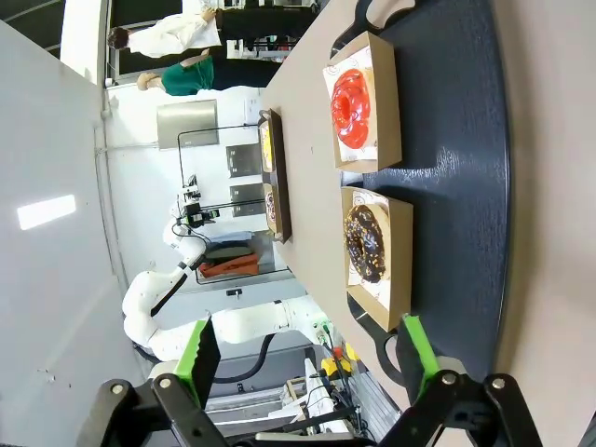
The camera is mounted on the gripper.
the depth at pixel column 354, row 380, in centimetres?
approx. 97.4 cm
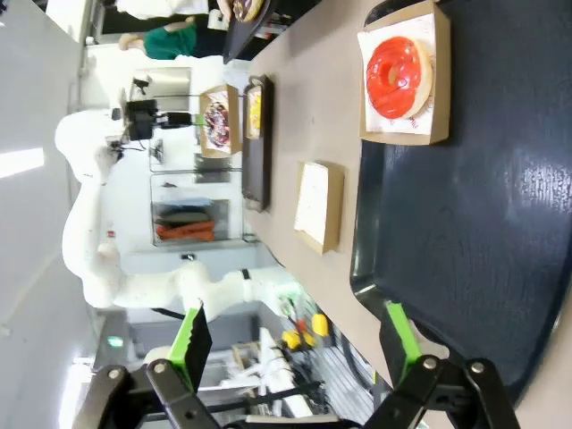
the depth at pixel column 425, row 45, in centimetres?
approx. 25.3 cm
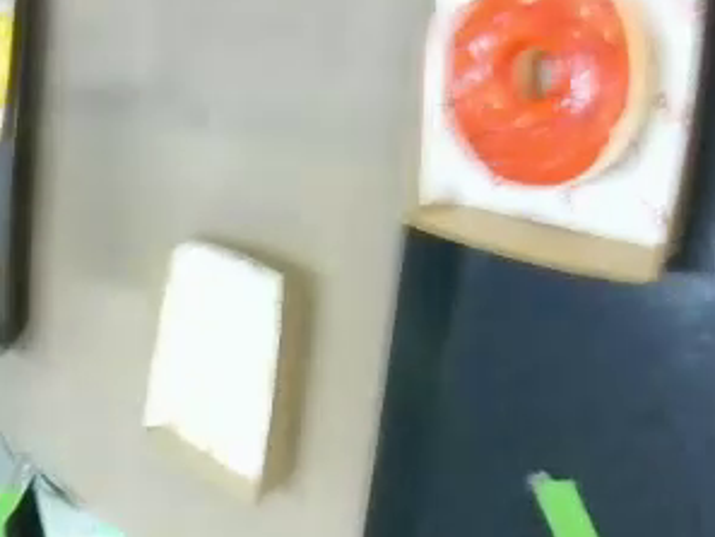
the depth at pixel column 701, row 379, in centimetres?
approx. 32.8 cm
